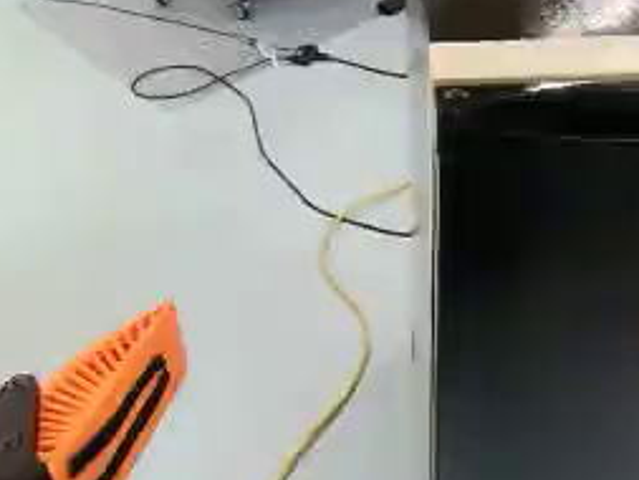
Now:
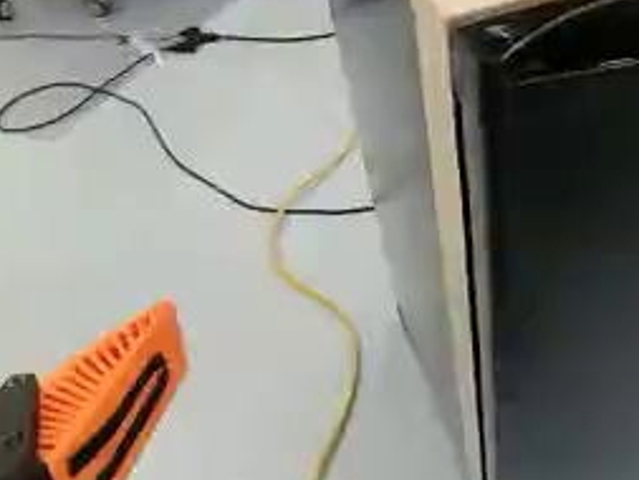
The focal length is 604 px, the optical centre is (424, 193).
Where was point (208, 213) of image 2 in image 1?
[278, 204]
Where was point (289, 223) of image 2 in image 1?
[342, 230]
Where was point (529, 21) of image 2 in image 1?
[494, 93]
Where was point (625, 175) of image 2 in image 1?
[556, 220]
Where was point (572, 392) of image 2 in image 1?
[509, 403]
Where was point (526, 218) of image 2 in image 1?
[476, 232]
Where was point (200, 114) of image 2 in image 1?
[297, 120]
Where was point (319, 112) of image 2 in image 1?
[397, 142]
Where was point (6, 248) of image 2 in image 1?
[109, 190]
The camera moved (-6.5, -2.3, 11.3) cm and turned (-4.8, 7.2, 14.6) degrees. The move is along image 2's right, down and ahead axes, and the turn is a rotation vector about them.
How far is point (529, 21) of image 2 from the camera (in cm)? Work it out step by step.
Same point in image 1: (494, 93)
Lens distortion: small
Corrected for the turn = (494, 93) rotated by (4.8, -7.2, -14.6) degrees = (385, 36)
Disparity in x = 385 − 529 = -144 px
Pixels from centre = 385 − 424 = -39 px
Depth = (focal length × move right − pixels from centre × move ahead) ÷ disparity = (604 × (-6.5) − (-39) × 11.3) ÷ (-144) = (-3926 − (-440.7)) ÷ (-144) = -3485.3 ÷ (-144) = 24.2 cm
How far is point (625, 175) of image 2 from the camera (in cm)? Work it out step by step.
Same point in image 1: (556, 220)
Lens distortion: small
Corrected for the turn = (556, 220) rotated by (4.8, -7.2, -14.6) degrees = (475, 146)
Disparity in x = 475 − 625 = -150 px
Pixels from centre = 475 − 424 = 51 px
Depth = (focal length × move right − pixels from centre × move ahead) ÷ disparity = (604 × (-6.5) − 51 × 11.3) ÷ (-150) = (-3926 − 576.3) ÷ (-150) = -4502.3 ÷ (-150) = 30.0 cm
